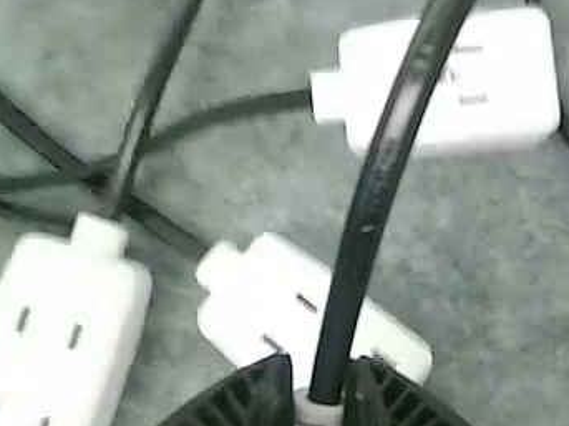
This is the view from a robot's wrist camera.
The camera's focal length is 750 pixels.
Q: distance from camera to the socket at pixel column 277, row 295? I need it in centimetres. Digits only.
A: 16.9
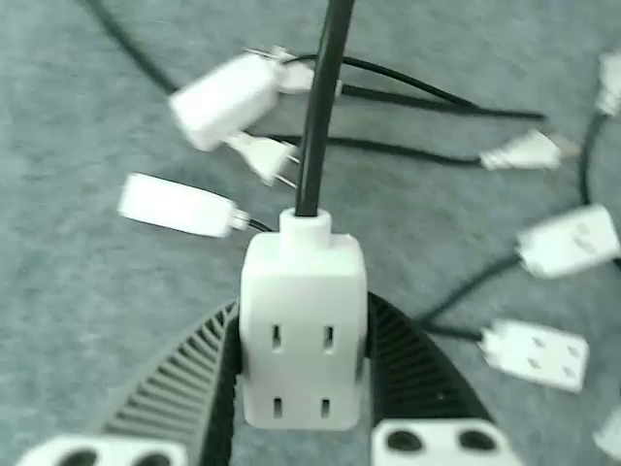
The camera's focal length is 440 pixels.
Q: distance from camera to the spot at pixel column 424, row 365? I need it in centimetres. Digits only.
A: 9.2
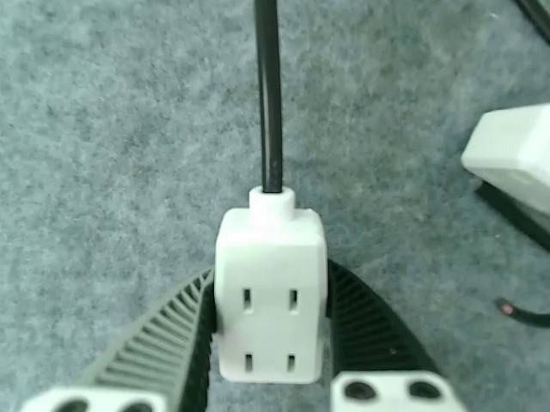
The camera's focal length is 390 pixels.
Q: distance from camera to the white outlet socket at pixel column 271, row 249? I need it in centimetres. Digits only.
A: 9.9
